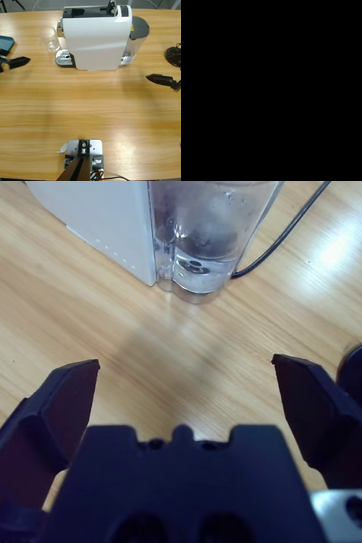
what's the real distance the surface at column 214, row 395 to the surface at column 232, row 308
A rough figure will do. Reply in plain English. The distance from the surface at column 214, row 395 to the surface at column 232, row 308 is 10 centimeters.
Figure out whether the surface at column 43, row 405 or the surface at column 214, row 395 is nearer the camera. Reply in plain English. The surface at column 214, row 395 and the surface at column 43, row 405 differ in depth, and the closer of them is the surface at column 43, row 405.
How far is it from the surface at column 43, row 405 over to the surface at column 247, row 277? A rough figure will do. Reply in plain English. In the real scene, the surface at column 43, row 405 and the surface at column 247, row 277 are separated by 26 centimeters, point to point.
From where the camera is, is the surface at column 253, row 410 the more distant one compared to the surface at column 324, row 427? yes
